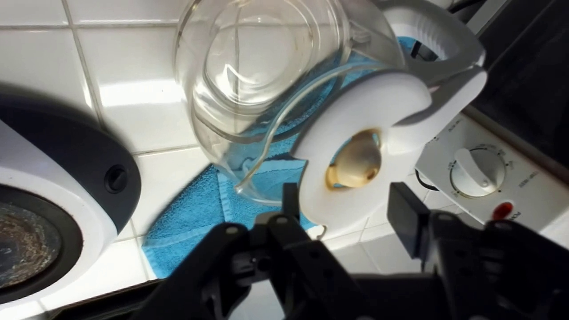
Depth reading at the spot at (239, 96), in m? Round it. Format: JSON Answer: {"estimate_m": 0.28}
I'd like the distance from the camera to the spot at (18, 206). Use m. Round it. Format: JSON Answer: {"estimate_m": 0.22}
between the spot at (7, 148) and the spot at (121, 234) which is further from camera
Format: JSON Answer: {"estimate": "spot at (121, 234)"}
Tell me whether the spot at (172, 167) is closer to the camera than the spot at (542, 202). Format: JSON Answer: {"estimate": false}
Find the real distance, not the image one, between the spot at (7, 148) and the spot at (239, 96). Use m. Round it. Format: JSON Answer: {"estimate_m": 0.16}
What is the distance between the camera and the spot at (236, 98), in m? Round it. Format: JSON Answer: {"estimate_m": 0.28}
